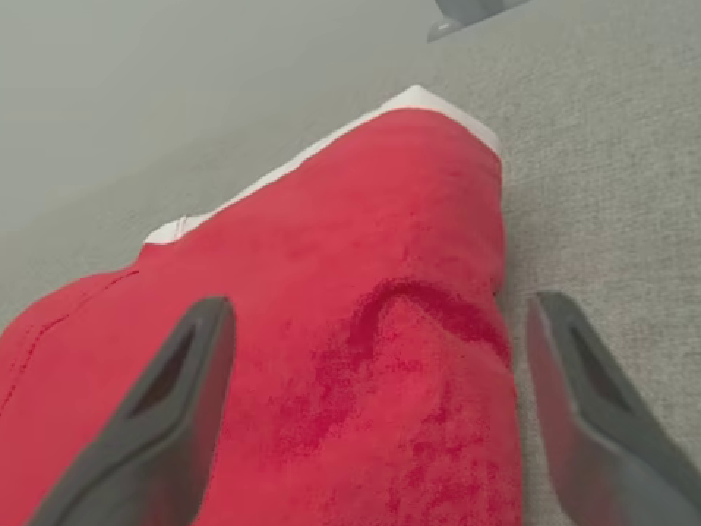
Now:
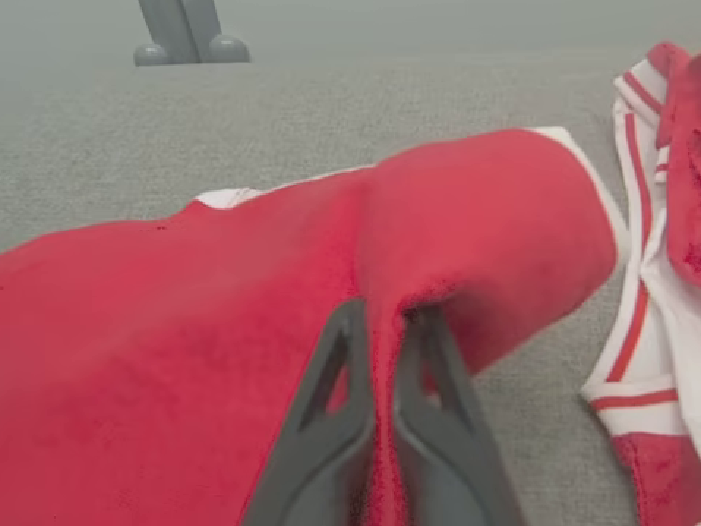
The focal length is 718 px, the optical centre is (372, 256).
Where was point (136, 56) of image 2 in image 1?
[430, 35]
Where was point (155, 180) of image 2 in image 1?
[631, 106]
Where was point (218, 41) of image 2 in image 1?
out of view
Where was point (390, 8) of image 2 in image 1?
out of view
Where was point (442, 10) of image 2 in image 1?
out of view
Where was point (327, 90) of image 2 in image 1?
out of view
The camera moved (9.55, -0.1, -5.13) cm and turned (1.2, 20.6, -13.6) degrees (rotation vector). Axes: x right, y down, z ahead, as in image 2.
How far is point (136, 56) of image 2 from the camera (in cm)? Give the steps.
Match in image 1: (430, 35)
Lens distortion: small
Without the rotation = (430, 35) rotated by (-1.2, -20.6, 13.6) degrees = (220, 35)
Disparity in x = 220 − 136 = 84 px
Pixels from centre = 220 − 372 = -152 px
Depth = (focal length × move right − pixels from centre × move ahead) ÷ disparity = (718 × 9.55 − (-152) × (-5.13)) ÷ 84 = (6856.9 − 779.76) ÷ 84 = 6077.14 ÷ 84 = 72.3 cm
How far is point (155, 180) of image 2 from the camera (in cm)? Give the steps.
Match in image 1: (631, 106)
Lens distortion: small
Without the rotation = (631, 106) rotated by (-1.2, -20.6, 13.6) degrees = (388, 162)
Disparity in x = 388 − 155 = 233 px
Pixels from centre = 388 − 372 = 16 px
Depth = (focal length × move right − pixels from centre × move ahead) ÷ disparity = (718 × 9.55 − 16 × (-5.13)) ÷ 233 = (6856.9 − (-82.08)) ÷ 233 = 6938.98 ÷ 233 = 29.8 cm
